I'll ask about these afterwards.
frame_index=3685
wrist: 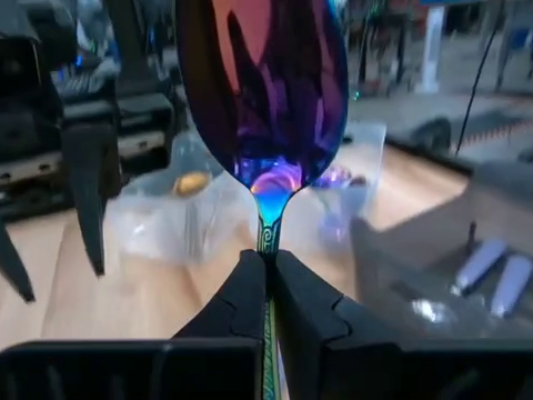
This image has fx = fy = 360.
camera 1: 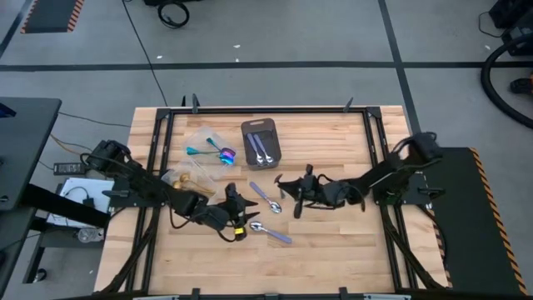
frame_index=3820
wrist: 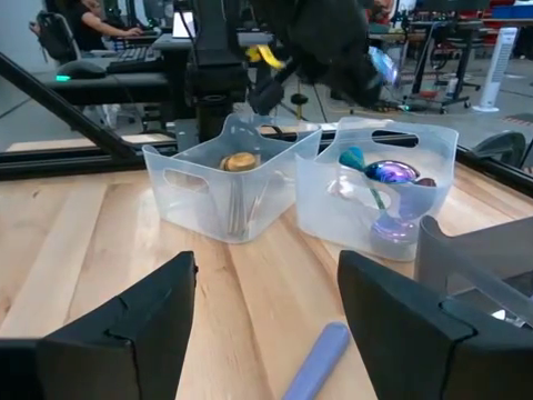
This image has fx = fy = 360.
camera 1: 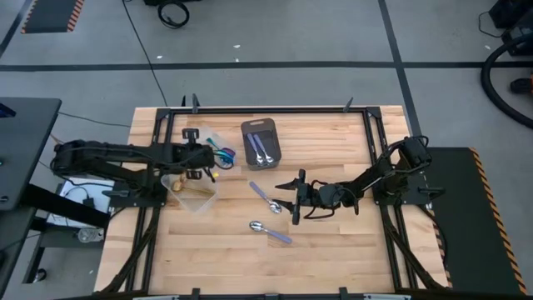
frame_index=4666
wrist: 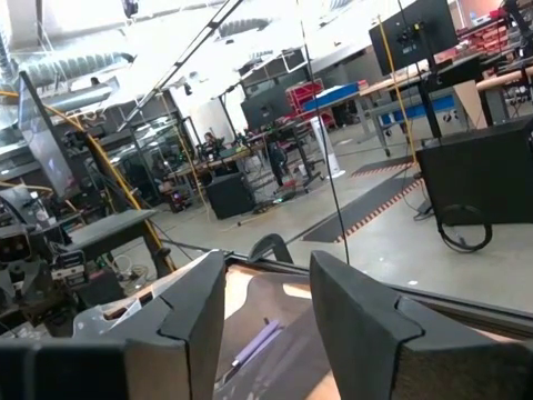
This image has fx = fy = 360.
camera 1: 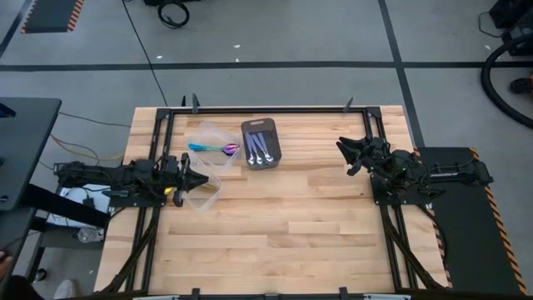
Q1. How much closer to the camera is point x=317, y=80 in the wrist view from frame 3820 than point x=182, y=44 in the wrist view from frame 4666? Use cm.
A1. 458.3 cm

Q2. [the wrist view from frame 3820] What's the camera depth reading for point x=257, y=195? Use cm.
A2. approx. 34.1 cm

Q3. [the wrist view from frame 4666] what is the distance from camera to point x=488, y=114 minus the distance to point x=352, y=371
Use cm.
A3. approx. 253.0 cm

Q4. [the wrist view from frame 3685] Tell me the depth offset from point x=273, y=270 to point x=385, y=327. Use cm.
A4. approx. -2.8 cm

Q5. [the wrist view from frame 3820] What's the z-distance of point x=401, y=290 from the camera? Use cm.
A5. approx. 8.1 cm

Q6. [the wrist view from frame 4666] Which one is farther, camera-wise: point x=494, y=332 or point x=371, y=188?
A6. point x=371, y=188

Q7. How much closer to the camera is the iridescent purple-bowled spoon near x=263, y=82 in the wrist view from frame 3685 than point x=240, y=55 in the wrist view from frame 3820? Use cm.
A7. 40.0 cm

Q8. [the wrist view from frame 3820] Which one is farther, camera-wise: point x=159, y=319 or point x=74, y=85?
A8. point x=74, y=85

